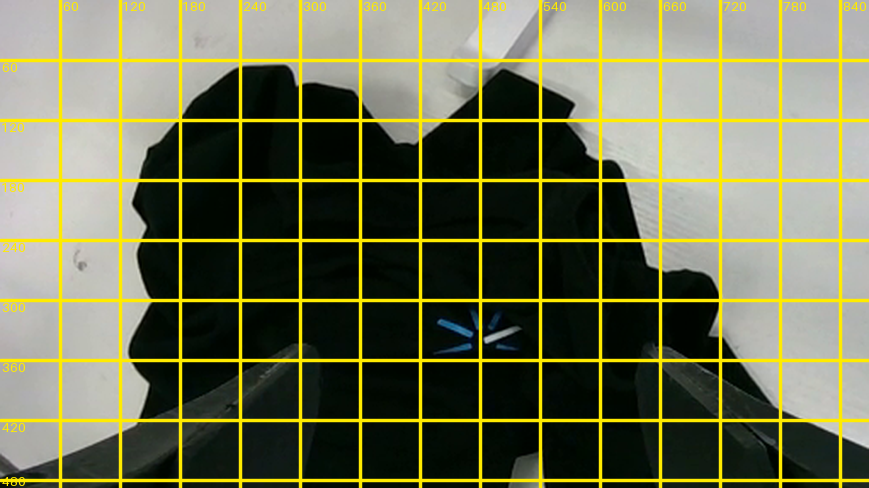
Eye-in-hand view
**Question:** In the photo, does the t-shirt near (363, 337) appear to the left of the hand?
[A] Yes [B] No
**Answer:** A

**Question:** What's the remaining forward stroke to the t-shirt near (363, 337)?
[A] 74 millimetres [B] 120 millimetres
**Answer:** B

